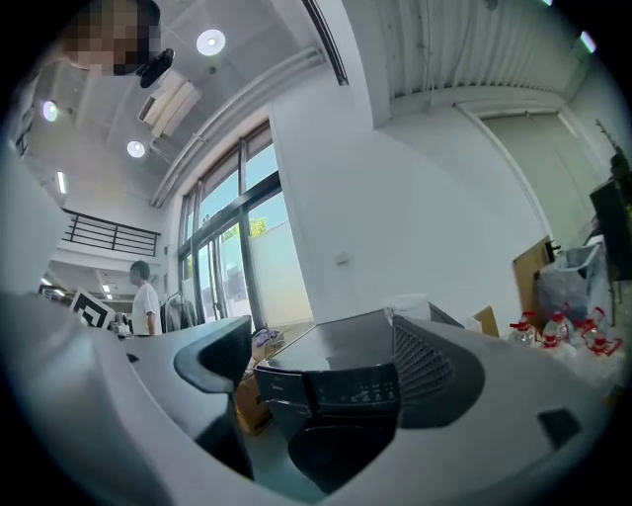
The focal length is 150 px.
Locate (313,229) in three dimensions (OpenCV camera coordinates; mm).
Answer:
(-60, -178, 1290)

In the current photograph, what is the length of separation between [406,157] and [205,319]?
3862mm

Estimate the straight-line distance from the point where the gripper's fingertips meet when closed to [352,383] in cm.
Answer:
28.1

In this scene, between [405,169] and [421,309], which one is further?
[405,169]

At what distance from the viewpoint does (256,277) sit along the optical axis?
1933mm

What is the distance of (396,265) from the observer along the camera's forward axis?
998 millimetres

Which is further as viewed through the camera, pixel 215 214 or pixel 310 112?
pixel 215 214

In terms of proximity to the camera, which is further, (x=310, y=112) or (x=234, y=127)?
(x=234, y=127)

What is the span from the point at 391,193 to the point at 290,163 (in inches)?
44.40

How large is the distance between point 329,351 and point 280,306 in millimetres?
1490

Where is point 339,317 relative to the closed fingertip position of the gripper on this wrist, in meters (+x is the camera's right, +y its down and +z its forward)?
(0.155, 0.479, 0.997)

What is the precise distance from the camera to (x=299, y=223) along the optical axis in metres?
1.355

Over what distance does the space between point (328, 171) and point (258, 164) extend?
1.738 m

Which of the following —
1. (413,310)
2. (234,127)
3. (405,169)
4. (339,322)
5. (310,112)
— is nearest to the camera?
(413,310)

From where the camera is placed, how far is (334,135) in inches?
53.26

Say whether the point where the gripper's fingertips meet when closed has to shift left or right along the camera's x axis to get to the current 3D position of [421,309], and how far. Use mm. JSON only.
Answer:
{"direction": "right", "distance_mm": 242}

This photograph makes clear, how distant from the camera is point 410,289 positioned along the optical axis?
0.938 metres

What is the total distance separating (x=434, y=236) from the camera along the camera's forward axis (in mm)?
914

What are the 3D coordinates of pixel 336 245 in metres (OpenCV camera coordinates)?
(0.128, -0.036, 1.193)

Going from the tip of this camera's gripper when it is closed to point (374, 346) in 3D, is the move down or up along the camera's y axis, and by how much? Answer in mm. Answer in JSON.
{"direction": "down", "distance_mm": 189}

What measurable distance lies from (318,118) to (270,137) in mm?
1420

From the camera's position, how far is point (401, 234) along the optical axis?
1.010 meters

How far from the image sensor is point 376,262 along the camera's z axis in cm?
105.5

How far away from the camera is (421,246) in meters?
0.946

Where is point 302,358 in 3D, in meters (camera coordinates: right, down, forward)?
(-0.052, 0.316, 0.376)

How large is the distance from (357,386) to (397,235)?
1000 millimetres

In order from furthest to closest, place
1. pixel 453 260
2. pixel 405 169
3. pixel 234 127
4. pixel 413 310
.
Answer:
pixel 234 127 → pixel 405 169 → pixel 453 260 → pixel 413 310
